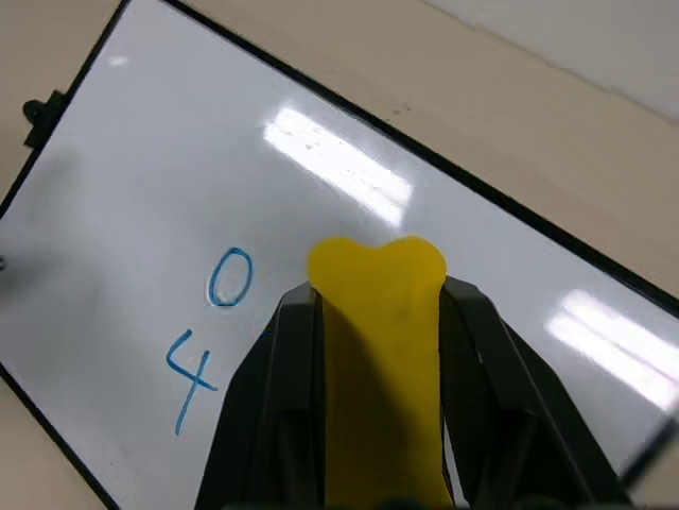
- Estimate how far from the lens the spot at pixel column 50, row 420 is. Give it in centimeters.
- It's roughly 19.7 centimeters from the lens.
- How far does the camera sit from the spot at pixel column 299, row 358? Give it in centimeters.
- About 6.9 centimeters from the camera.
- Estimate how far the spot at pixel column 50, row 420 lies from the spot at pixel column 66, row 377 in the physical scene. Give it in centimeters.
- I'd say 2.2 centimeters.
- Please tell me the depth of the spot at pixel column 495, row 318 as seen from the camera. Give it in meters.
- Roughly 0.076 meters.
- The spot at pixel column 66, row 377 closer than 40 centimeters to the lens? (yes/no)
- Yes.
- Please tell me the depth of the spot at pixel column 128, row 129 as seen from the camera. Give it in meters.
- Approximately 0.200 meters.
